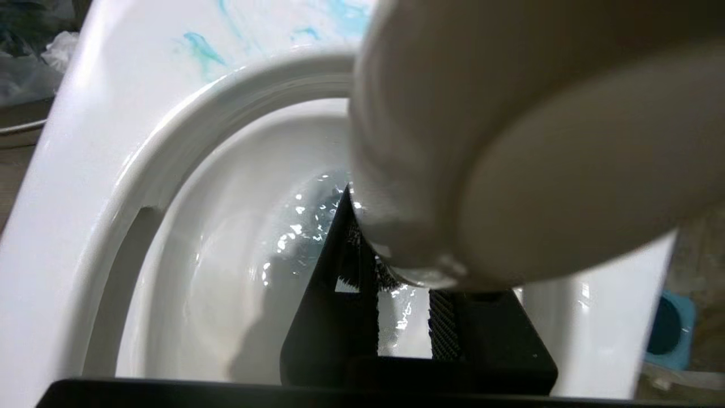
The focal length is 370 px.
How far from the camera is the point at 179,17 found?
21.2 cm

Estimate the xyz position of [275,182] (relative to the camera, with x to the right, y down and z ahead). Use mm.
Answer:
(-77, -18, 325)

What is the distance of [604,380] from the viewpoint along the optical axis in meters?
0.223

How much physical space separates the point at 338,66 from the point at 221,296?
21.0 cm

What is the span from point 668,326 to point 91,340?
65.4 cm

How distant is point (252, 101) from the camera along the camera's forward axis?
0.248 metres

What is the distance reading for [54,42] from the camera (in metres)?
0.411

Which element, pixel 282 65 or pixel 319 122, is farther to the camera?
pixel 319 122

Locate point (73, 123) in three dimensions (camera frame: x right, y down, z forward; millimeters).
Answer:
(-156, -43, 196)

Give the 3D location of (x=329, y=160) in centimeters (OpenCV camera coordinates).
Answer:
(-3.1, -4.0, 34.3)

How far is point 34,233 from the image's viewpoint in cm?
18.6

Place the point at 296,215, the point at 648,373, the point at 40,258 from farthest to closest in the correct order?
the point at 648,373 > the point at 296,215 > the point at 40,258

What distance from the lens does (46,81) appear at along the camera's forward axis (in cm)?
37.9

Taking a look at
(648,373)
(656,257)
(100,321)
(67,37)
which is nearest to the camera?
(100,321)

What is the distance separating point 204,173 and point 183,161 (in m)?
0.030

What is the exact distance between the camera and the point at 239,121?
25.8 cm

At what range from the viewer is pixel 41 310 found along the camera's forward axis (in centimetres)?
18.2

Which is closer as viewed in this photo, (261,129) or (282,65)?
(282,65)

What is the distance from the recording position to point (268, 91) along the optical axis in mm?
247

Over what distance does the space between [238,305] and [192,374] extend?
0.205 feet

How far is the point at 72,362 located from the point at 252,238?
15.7 cm

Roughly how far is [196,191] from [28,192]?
9.7cm

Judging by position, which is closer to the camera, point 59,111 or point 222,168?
point 59,111
